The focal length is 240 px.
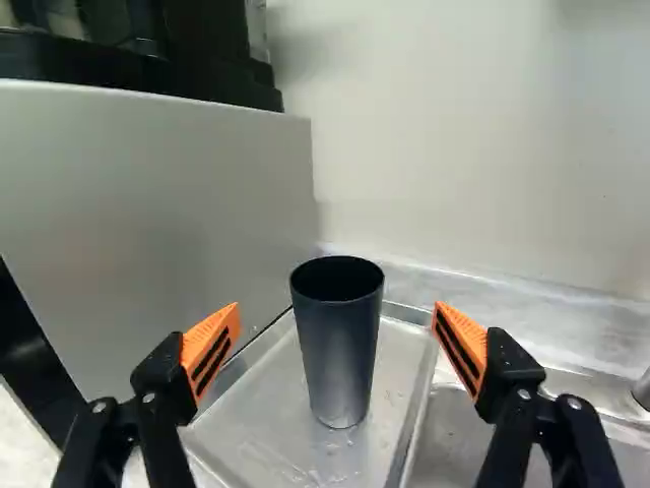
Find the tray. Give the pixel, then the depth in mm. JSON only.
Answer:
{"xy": [255, 417], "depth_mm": 274}

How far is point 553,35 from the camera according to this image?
10.63 inches

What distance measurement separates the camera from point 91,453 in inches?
3.28

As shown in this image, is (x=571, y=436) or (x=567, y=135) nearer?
(x=571, y=436)

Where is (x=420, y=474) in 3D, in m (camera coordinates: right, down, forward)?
(0.083, 0.212, 0.229)

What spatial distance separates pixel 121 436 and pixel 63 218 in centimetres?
14.5

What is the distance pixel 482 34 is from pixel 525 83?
0.273ft

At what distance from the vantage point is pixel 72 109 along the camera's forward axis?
15.0 centimetres

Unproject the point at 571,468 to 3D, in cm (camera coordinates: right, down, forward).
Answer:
(8.5, 7.7, 8.2)

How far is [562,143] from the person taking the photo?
29.9 cm

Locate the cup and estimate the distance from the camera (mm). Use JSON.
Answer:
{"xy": [339, 355], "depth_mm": 204}

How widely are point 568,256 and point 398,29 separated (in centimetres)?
39.6

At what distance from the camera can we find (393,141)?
38.6 cm

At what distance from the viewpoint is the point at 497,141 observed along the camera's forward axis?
32.9 cm

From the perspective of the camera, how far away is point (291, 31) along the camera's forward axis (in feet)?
1.324

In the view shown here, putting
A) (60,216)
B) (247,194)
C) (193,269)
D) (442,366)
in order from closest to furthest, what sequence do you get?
(60,216) < (193,269) < (247,194) < (442,366)

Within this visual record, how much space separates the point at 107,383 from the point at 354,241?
0.375 m

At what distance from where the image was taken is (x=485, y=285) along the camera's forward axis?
1.238 feet

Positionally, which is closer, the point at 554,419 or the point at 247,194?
the point at 554,419
